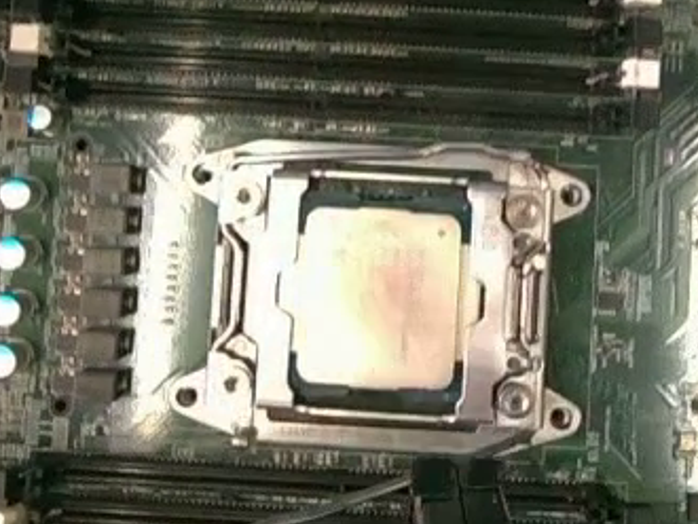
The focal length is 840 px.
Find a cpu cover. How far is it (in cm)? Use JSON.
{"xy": [534, 294], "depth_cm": 20.6}
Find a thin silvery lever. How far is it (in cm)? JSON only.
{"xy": [305, 514], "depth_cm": 20.6}
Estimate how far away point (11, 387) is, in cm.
21.0
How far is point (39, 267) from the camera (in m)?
0.212
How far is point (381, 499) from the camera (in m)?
0.205
